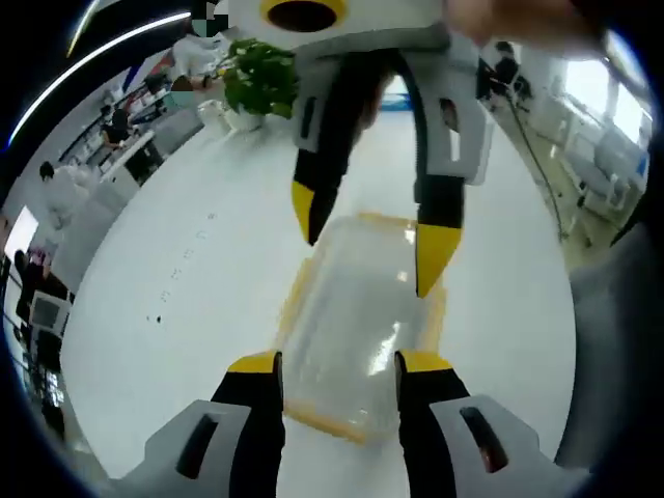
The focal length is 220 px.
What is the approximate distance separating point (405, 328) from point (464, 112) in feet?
0.634

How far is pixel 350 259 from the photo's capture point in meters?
0.260

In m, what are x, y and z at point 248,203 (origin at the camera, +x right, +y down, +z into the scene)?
(-0.155, -0.077, 0.351)

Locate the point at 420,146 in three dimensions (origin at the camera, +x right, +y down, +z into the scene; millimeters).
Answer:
(38, -46, 88)

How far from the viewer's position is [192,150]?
0.614m

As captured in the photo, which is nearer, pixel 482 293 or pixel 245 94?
pixel 482 293

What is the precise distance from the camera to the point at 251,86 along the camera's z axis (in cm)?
37.3

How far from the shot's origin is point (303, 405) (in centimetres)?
17.0

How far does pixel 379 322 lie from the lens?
0.695 feet

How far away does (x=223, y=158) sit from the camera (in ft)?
1.617

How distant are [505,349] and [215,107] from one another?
0.886 m

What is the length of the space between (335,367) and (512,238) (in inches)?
11.26

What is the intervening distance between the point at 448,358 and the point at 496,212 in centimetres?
23.1

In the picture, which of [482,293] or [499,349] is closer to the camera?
[499,349]

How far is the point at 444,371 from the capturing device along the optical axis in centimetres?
7.2

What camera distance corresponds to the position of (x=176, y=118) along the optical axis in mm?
1684

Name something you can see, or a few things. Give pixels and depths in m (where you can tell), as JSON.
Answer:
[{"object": "white table", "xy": [187, 280], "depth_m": 0.274}, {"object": "clear plastic food container", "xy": [358, 327]}]

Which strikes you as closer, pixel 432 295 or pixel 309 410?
pixel 309 410
